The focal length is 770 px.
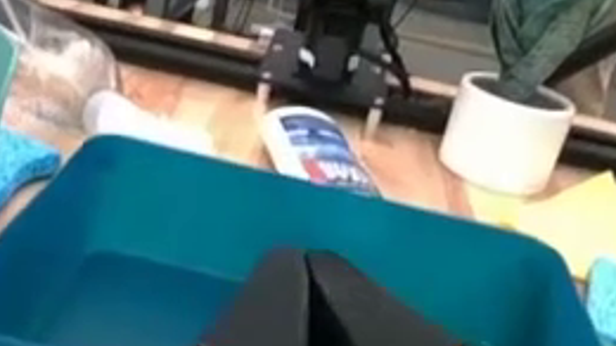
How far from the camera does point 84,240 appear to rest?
413 millimetres

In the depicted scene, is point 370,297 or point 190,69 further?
point 190,69

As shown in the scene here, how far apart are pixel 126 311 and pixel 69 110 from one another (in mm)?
193

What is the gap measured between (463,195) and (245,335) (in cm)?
57.4

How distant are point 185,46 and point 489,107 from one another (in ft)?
1.03

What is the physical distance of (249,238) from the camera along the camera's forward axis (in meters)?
0.43

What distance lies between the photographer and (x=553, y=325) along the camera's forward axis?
376 mm

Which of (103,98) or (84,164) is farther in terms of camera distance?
(103,98)

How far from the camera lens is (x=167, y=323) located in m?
0.39

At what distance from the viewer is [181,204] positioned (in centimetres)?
42.3

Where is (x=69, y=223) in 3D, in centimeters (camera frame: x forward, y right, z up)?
(38.8, -12.3, -2.6)

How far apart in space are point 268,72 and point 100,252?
1.130 ft

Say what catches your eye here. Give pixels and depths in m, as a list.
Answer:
- tray (185,287): 0.418 m

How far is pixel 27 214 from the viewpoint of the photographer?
32.6 centimetres

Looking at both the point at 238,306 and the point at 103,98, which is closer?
the point at 238,306

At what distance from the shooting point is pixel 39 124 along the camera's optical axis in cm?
53.3

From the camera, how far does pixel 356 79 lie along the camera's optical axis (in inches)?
29.50

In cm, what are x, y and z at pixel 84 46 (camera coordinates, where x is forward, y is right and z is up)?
(55.0, -16.5, 9.3)
